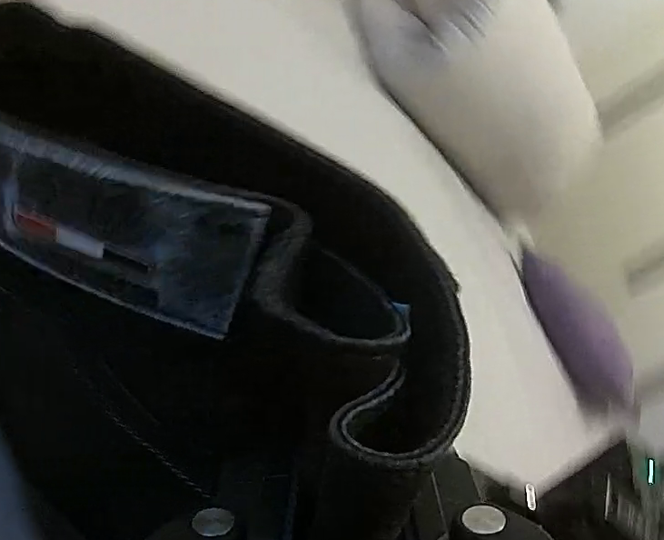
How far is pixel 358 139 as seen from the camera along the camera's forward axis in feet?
2.59

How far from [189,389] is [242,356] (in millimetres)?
19

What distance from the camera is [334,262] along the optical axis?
0.11 m

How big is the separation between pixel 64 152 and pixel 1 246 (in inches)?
1.61

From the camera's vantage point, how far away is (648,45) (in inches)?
102.69

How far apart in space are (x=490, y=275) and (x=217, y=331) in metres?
0.93

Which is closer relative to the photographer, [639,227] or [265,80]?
[265,80]

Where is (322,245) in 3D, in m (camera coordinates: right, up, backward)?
(-0.002, 0.005, -0.111)

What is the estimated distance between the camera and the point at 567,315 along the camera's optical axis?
3.675 ft

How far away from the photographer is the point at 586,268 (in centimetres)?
263.5

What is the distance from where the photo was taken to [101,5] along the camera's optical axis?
42.1cm

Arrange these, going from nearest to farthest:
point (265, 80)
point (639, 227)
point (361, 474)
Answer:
point (361, 474) < point (265, 80) < point (639, 227)

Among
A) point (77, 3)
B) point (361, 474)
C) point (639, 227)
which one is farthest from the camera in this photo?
point (639, 227)

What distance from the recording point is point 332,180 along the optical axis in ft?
0.35

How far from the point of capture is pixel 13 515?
0.18 metres

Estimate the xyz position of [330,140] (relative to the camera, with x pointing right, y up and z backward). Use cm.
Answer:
(-0.3, 16.2, -69.4)

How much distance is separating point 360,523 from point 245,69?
59.2cm

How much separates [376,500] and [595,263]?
2.86 m

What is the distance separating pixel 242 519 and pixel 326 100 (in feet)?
2.44

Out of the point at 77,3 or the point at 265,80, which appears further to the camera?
the point at 265,80

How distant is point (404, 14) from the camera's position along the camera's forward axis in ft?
4.19

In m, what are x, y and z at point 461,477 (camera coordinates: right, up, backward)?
(0.022, -0.036, -0.092)

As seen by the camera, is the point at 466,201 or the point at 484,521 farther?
the point at 466,201
